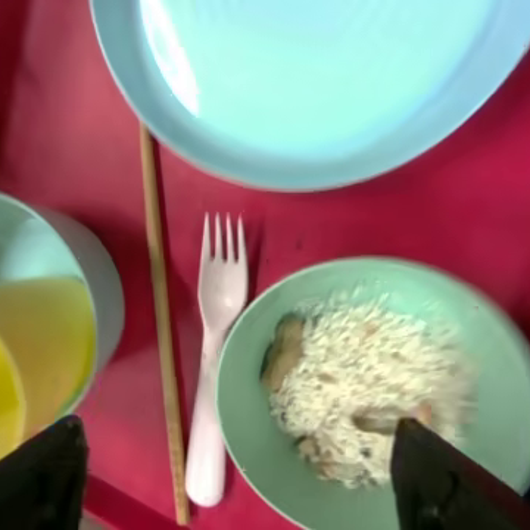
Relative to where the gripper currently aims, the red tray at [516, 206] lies 11 centimeters to the right and 1 centimeter up.
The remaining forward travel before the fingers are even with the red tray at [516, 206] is 11 centimeters.
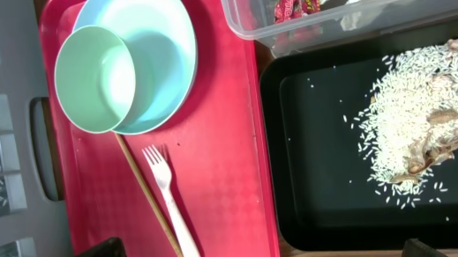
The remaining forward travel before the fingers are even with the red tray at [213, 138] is 24 centimeters.
